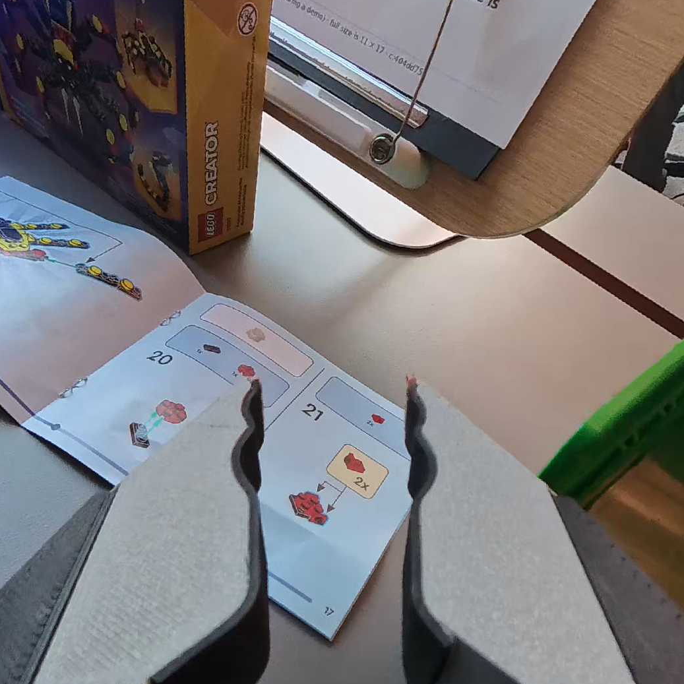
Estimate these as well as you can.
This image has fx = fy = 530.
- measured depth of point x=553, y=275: 0.341 metres
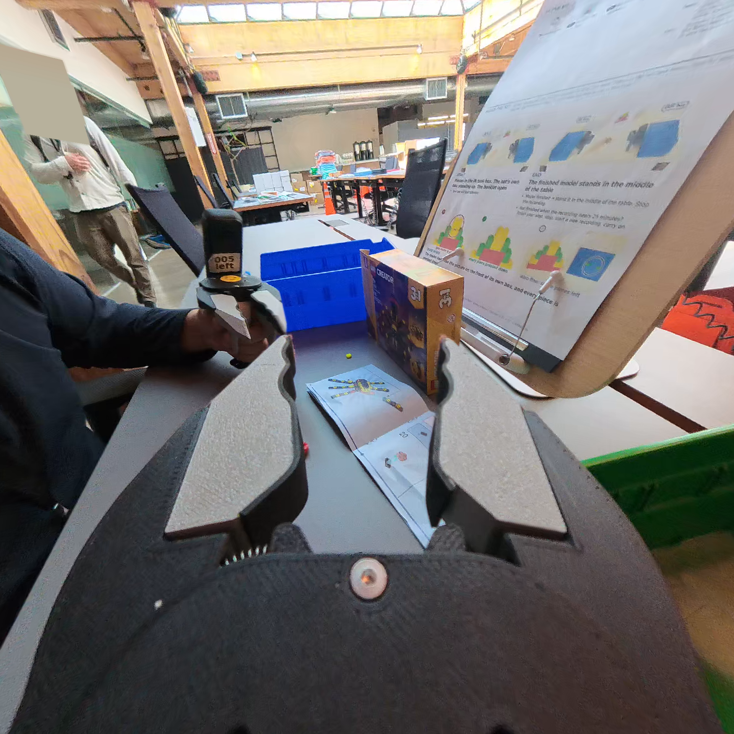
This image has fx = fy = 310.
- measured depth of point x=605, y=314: 0.253 metres
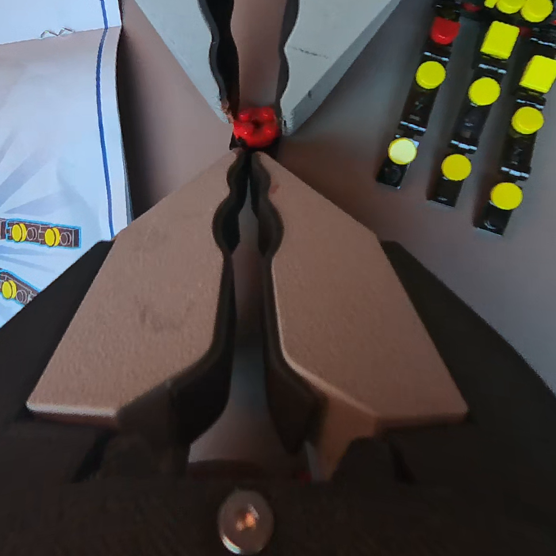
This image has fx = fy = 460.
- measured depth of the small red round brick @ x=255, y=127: 0.143 metres
